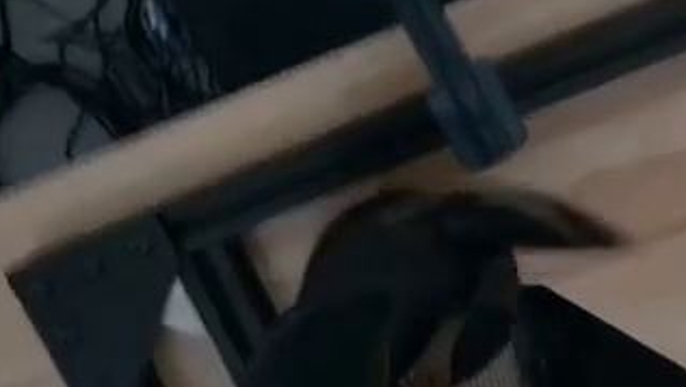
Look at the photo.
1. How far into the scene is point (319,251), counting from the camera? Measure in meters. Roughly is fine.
approx. 0.25 meters
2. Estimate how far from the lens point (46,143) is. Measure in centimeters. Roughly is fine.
approx. 116 centimeters
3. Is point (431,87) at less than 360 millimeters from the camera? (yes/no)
yes
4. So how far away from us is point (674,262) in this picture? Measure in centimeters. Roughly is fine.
approx. 25 centimeters
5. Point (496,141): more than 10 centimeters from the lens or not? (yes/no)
yes
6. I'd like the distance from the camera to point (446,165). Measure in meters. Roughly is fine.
approx. 0.25 meters
